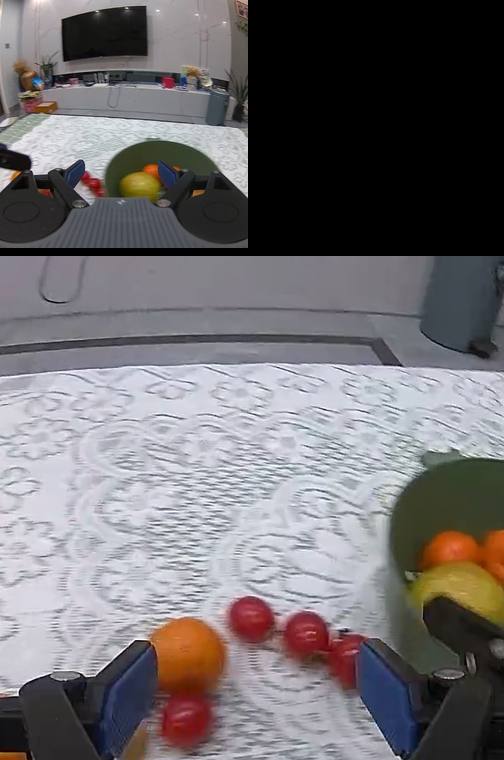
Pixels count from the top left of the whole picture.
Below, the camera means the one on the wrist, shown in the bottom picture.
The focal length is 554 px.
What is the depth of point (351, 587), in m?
0.383
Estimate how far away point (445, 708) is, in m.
0.089
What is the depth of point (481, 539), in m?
0.388
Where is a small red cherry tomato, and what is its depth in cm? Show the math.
Position in the image: (186, 720)
Opposite edges: (160, 722), (214, 722)
Size in pixels = 214 - 160 = 54 px
True size ≈ 2.9 cm
Depth = focal length · true size / size in pixels = 554 · 2.9 / 54 = 29.8 cm
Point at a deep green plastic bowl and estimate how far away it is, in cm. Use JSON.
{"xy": [498, 499], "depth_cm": 37.8}
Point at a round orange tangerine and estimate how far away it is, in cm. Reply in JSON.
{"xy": [189, 654], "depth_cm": 29.0}
